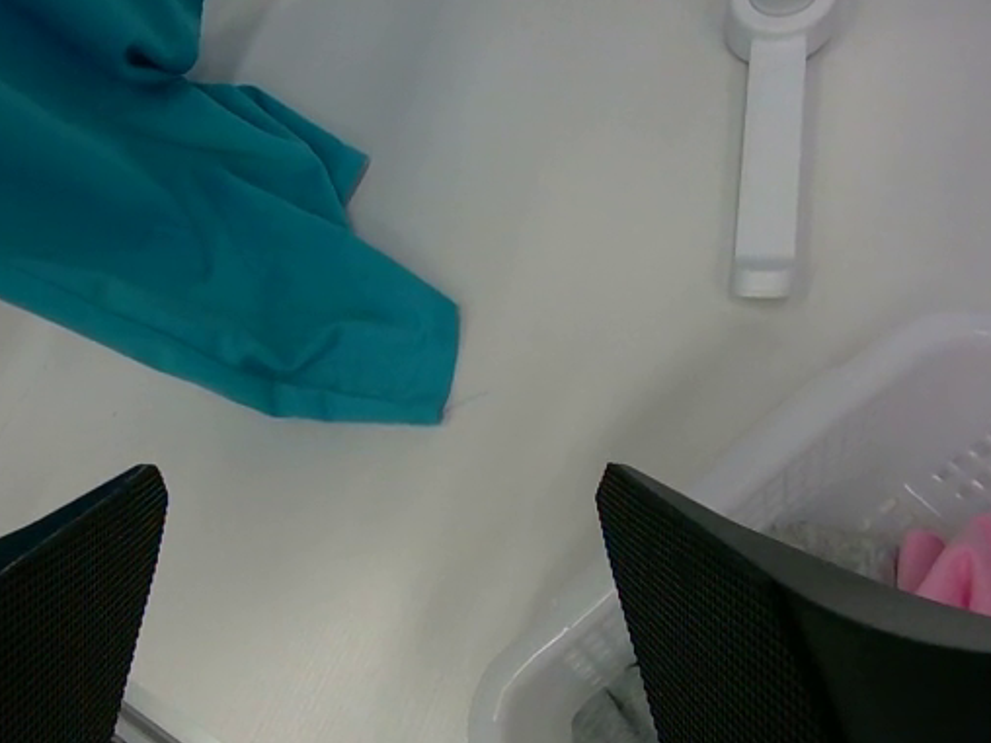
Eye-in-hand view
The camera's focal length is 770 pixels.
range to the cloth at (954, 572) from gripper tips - 9.9 inches.
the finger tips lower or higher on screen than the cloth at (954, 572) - Higher.
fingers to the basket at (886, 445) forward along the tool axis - 4.0 inches.
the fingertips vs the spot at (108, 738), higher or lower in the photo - Higher.
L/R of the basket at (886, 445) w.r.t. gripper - Right.
